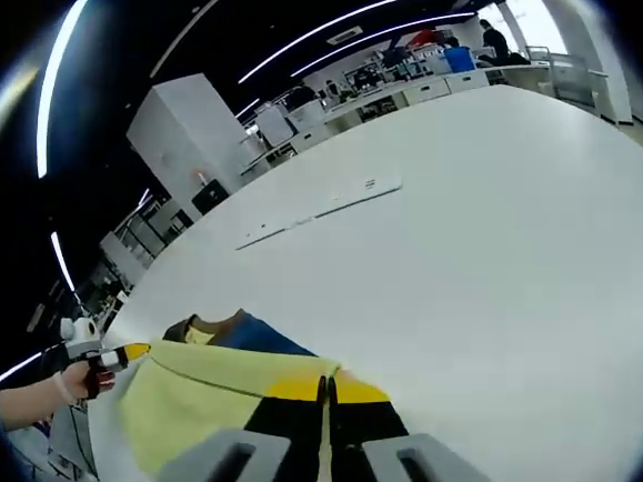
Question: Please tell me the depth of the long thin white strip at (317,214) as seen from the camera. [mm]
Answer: That's 320 millimetres.

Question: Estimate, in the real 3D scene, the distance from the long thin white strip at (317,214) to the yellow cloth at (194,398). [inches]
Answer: approx 10.4 inches

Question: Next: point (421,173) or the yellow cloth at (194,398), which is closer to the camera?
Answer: The yellow cloth at (194,398) is closest.

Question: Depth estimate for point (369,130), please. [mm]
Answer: It's about 614 millimetres away.

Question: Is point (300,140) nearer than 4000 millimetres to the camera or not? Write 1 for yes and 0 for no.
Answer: 1

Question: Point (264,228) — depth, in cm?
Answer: Roughly 39.7 centimetres from the viewpoint.

